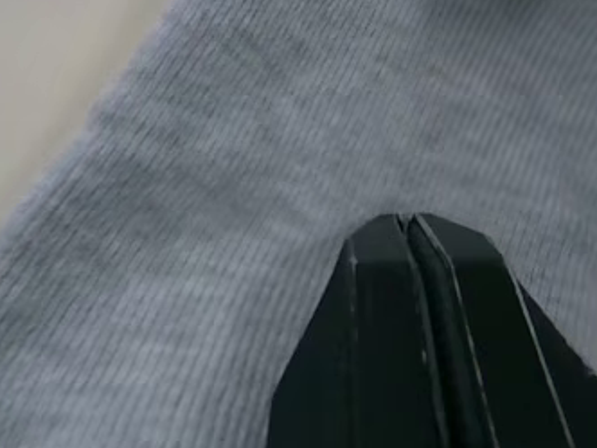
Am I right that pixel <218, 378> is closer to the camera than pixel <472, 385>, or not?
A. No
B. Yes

A

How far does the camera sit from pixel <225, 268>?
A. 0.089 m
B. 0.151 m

A

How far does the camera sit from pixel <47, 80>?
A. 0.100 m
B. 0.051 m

A

